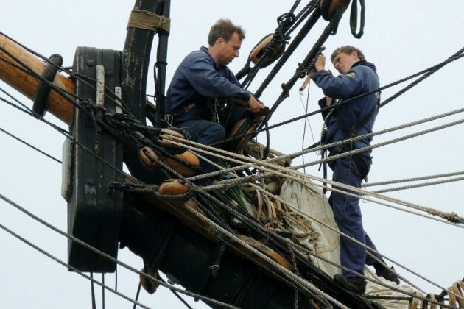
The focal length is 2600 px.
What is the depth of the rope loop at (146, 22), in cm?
1848.4
